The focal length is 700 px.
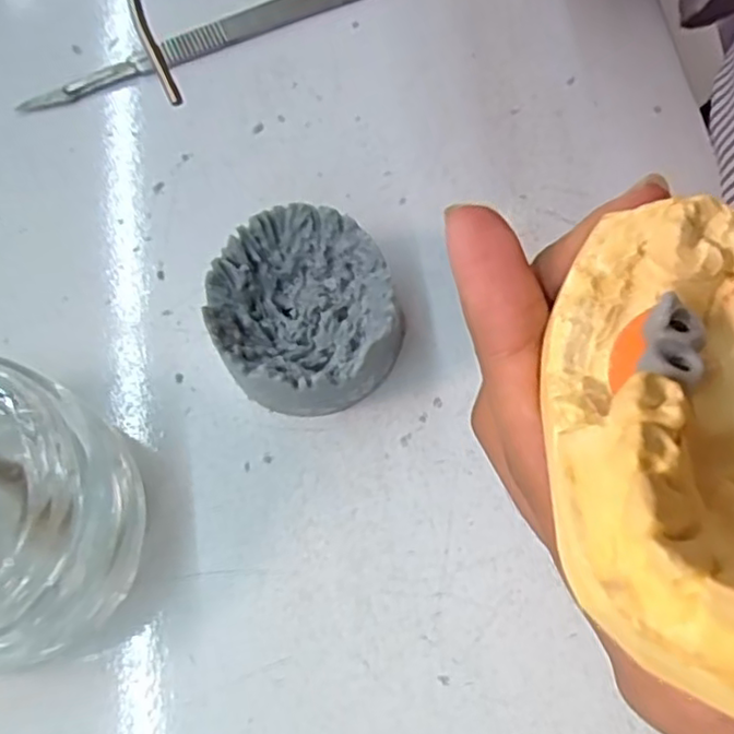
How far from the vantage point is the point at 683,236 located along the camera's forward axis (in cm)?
9.0

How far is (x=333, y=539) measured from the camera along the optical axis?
188 mm

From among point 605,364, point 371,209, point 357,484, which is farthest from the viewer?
point 371,209

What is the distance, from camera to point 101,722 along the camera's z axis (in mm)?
173

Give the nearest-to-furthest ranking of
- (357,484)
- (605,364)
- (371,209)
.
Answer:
(605,364), (357,484), (371,209)

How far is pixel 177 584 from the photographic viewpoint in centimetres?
18.5

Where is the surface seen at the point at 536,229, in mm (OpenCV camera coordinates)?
(52, -42, 220)

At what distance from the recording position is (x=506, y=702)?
6.74 inches

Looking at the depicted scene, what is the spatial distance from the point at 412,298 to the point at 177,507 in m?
0.091

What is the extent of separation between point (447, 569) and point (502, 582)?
0.015 m

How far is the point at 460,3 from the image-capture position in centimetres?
25.6

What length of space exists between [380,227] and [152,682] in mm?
145

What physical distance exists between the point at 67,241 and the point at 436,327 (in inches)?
4.71

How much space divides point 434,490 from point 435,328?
0.049 meters

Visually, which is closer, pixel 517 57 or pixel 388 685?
pixel 388 685

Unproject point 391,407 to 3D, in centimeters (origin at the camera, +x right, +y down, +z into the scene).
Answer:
(0.7, 1.2, 20.1)

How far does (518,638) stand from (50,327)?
0.529 feet

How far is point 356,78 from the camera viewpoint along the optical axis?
24.5 cm

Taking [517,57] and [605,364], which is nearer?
[605,364]

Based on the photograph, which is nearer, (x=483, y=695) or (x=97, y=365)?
(x=483, y=695)

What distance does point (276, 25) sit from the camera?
254mm

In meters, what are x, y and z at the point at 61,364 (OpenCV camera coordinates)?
(-0.090, -0.001, 0.209)

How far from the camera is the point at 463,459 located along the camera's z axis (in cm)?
19.5
